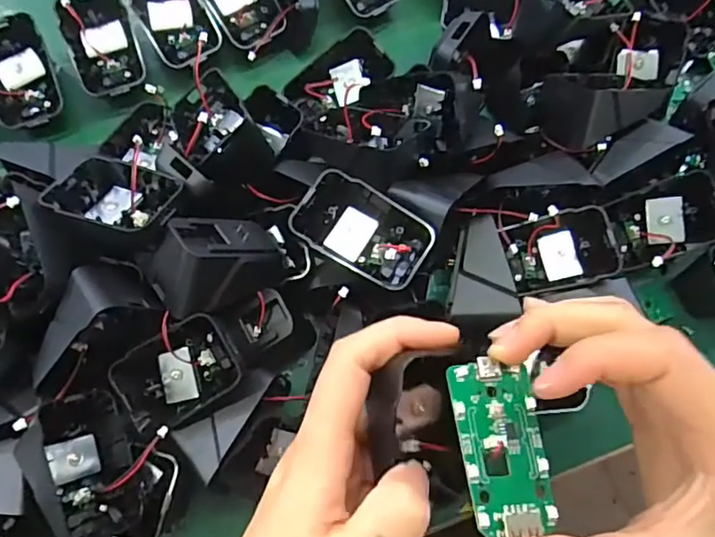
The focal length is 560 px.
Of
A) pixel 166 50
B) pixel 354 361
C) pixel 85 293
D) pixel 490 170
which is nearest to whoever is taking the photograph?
pixel 354 361

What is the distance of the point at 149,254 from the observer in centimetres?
29.6

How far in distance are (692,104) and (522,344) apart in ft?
0.790

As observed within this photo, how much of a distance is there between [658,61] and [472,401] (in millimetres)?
305

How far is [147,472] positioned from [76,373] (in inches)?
2.52

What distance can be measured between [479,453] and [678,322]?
22.3 cm

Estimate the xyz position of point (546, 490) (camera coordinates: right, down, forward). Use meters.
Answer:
(0.066, 0.078, 0.198)

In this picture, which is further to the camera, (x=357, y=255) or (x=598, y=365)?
(x=357, y=255)

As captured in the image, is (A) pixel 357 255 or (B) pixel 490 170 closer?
(A) pixel 357 255

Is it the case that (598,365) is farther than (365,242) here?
No

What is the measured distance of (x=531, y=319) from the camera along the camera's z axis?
0.213 metres

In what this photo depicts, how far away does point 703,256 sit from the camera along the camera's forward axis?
0.335 metres

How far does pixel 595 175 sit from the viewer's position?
0.337m

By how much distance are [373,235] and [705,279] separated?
0.200 m

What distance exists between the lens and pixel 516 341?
0.693 feet

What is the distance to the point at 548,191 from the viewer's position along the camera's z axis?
346 mm

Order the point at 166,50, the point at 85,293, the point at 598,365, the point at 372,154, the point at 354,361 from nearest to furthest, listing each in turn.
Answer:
the point at 598,365
the point at 354,361
the point at 85,293
the point at 372,154
the point at 166,50

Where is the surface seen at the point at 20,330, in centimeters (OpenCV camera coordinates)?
(-16.9, 3.1, 27.8)

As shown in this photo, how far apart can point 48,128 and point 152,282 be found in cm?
17.4

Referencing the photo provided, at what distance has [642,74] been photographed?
0.388 metres

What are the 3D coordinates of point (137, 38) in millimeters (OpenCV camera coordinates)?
(-149, -155, 376)

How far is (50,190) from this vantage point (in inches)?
11.60

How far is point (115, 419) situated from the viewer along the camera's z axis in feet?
0.962
